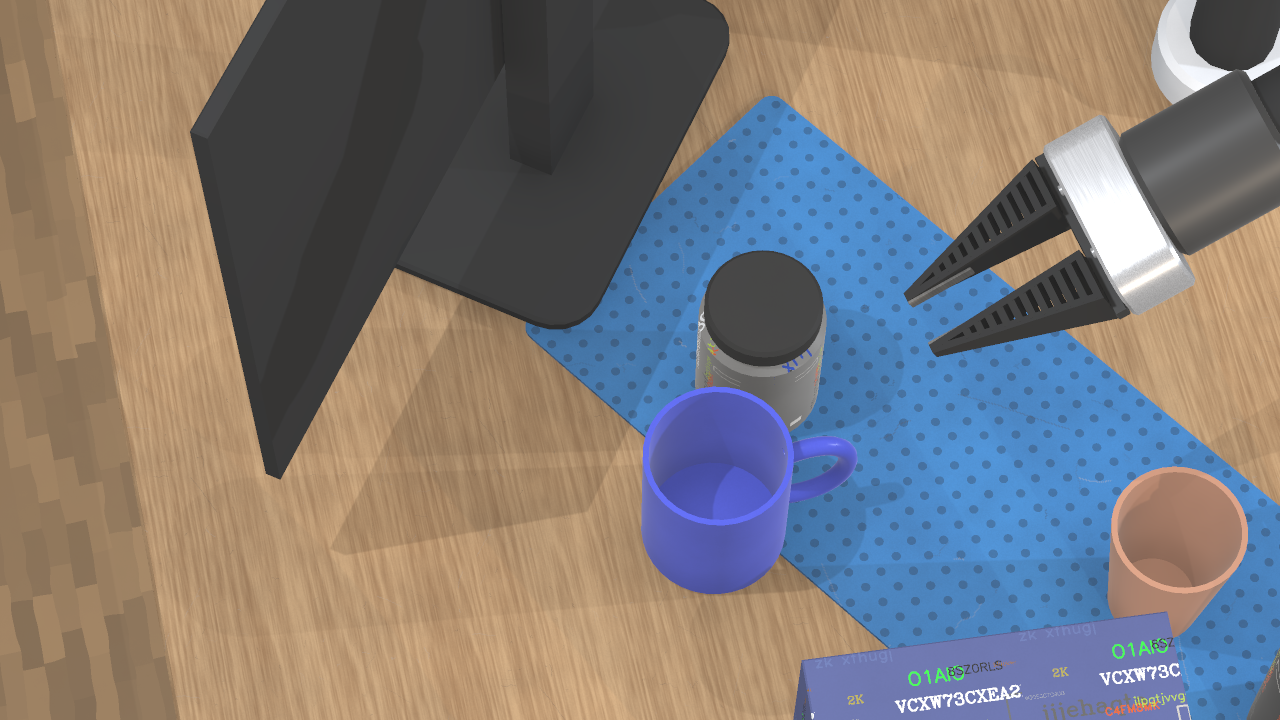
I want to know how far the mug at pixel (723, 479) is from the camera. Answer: ~1.86 metres
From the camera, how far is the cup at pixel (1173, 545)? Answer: ~1.83 metres
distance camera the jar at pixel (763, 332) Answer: ~1.79 metres
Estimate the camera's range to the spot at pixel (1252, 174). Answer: ~1.56 metres
